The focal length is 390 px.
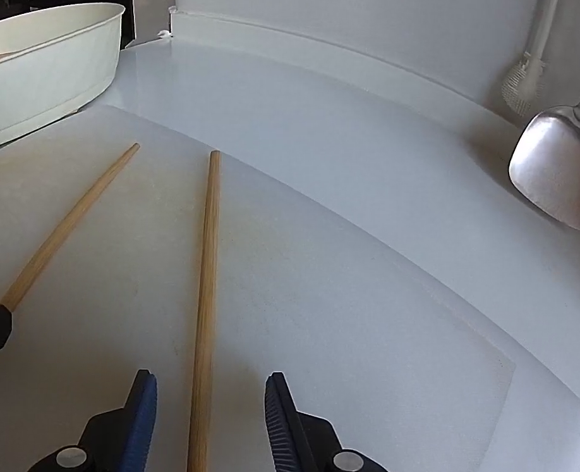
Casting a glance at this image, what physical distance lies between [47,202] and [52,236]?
0.108 feet

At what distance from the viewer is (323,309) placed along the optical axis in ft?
0.518

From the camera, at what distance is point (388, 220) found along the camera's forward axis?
226mm

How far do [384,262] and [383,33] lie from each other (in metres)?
0.309

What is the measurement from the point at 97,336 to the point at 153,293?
30 mm

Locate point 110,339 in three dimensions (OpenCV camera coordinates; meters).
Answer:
(-0.066, 0.037, 0.129)

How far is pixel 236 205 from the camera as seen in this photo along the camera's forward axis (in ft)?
0.657

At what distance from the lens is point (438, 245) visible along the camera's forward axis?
8.63 inches

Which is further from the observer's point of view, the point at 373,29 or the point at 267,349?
the point at 373,29

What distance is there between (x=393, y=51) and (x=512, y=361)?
343 mm

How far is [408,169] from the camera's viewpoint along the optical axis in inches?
11.13

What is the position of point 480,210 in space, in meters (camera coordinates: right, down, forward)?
(0.142, -0.023, 0.264)

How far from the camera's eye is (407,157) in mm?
298

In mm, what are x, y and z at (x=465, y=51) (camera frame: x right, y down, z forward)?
(187, -193, 341)

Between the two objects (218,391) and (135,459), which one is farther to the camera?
(218,391)

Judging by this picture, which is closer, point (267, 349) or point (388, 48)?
point (267, 349)

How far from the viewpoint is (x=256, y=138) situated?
273 millimetres

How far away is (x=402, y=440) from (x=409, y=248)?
0.112m

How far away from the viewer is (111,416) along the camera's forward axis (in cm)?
8.0

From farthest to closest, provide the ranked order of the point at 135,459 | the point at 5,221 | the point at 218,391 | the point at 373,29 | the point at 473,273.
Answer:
1. the point at 373,29
2. the point at 473,273
3. the point at 5,221
4. the point at 218,391
5. the point at 135,459

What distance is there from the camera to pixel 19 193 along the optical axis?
0.610ft

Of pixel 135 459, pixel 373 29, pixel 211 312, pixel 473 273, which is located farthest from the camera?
pixel 373 29

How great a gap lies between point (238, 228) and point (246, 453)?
10.7cm
